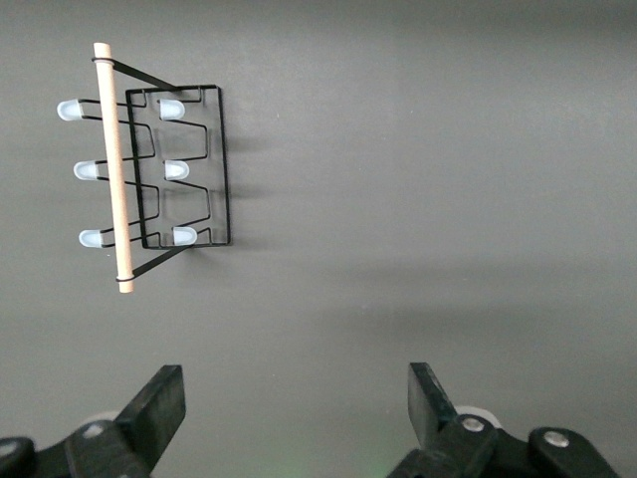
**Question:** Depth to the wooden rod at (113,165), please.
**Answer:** Approx. 356 mm

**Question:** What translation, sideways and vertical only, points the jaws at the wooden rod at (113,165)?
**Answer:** Left: 183 mm, up: 117 mm

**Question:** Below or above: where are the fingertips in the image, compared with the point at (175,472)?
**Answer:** Above

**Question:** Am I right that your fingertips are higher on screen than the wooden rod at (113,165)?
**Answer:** No

